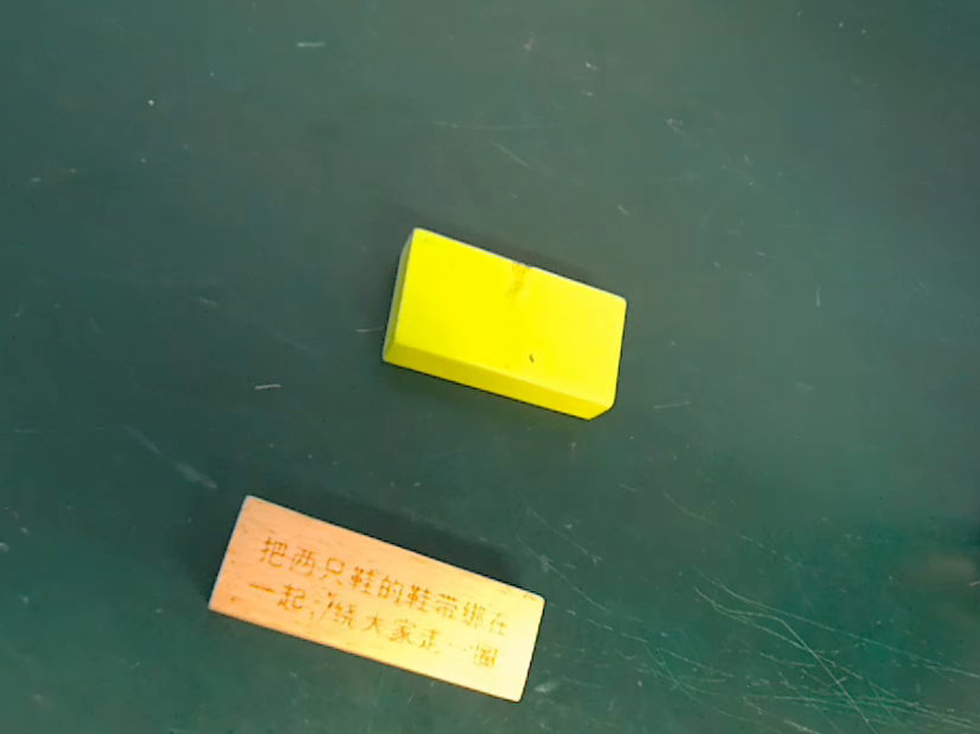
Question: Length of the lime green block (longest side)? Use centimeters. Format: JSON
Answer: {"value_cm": 6}

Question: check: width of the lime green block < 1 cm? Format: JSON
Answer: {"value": false}

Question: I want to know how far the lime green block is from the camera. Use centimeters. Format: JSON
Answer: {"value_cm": 19}

